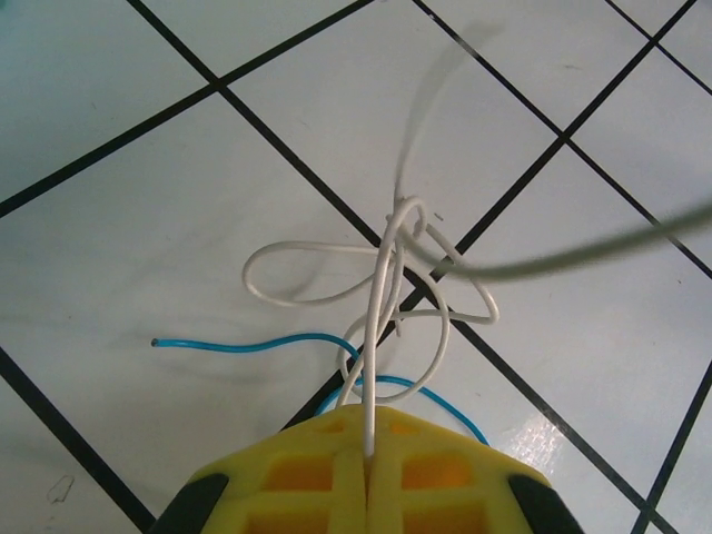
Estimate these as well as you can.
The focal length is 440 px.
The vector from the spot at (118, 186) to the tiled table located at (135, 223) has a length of 1.3 cm.
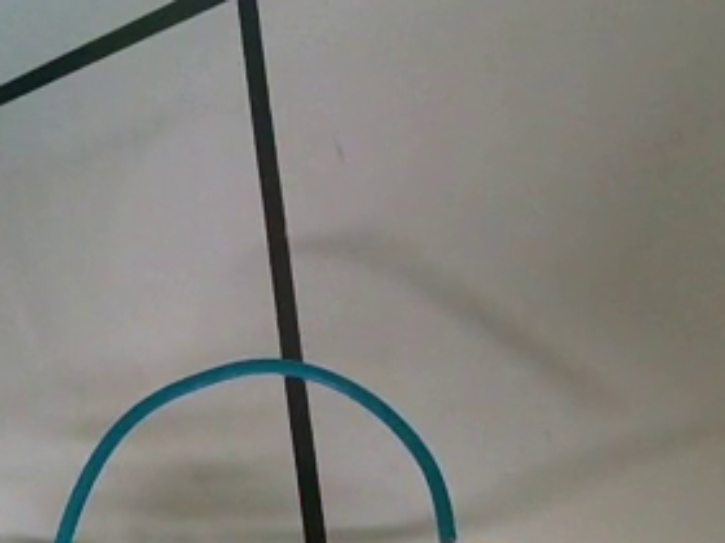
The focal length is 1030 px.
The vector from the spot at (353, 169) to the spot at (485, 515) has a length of 4.9 cm.
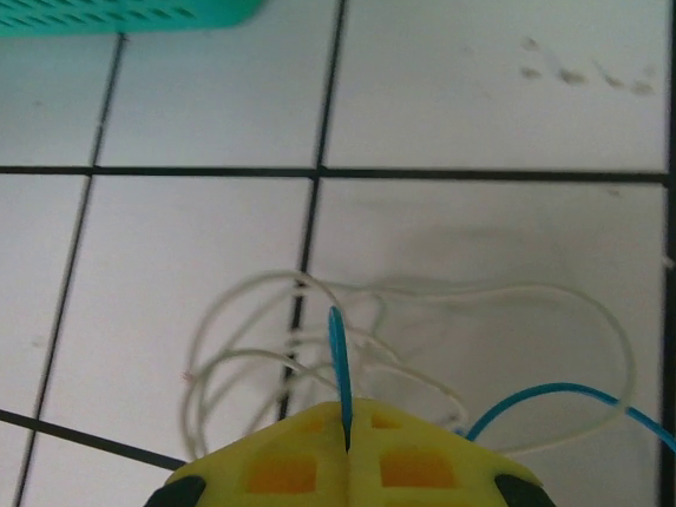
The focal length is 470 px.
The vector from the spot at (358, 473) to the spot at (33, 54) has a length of 24.2 cm.
